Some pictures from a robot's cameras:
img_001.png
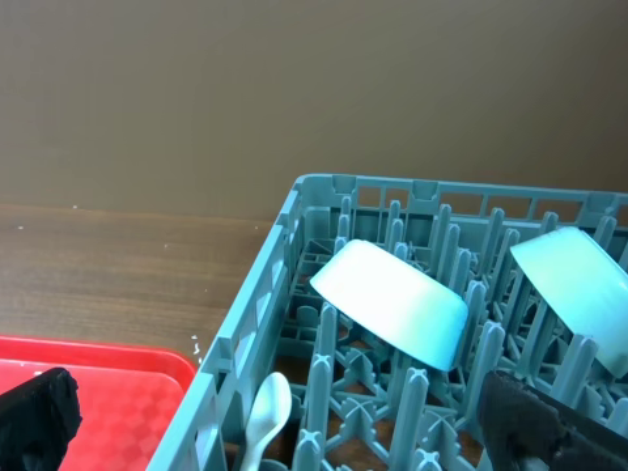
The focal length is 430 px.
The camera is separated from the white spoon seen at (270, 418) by 10.7 inches.
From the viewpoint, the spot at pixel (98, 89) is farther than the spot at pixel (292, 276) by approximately 5.0 inches.
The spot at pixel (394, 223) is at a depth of 19.4 inches.
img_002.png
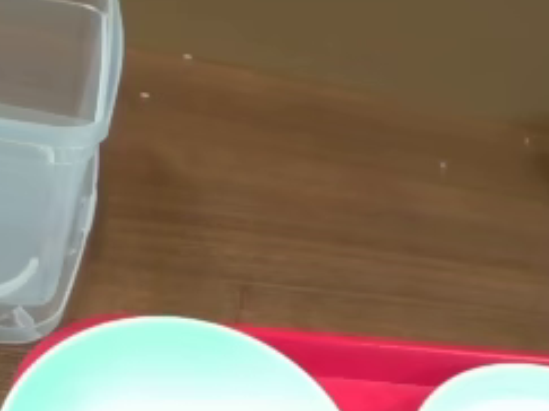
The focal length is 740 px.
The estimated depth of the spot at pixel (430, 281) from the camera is 17.3 inches.
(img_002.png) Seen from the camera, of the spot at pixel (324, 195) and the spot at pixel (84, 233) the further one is the spot at pixel (324, 195).
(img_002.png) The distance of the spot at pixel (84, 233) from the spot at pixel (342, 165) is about 8.3 inches.
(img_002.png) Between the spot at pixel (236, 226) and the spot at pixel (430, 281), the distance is 4.7 inches.
